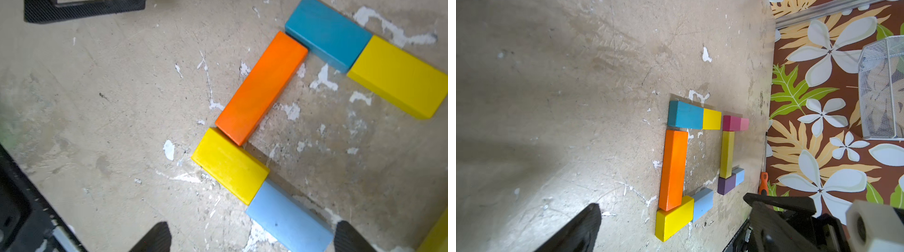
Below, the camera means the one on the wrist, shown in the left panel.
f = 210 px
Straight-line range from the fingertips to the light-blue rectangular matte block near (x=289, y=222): 0.07 meters.
